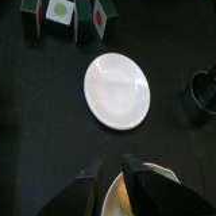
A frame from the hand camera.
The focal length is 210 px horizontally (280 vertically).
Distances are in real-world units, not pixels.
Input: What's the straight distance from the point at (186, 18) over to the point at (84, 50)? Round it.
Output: approx. 25 cm
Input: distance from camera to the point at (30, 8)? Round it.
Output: approx. 34 cm
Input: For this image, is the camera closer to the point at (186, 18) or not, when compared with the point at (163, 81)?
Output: no
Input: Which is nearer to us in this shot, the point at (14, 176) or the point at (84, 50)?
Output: the point at (14, 176)
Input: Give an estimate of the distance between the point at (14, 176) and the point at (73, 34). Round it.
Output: approx. 21 cm
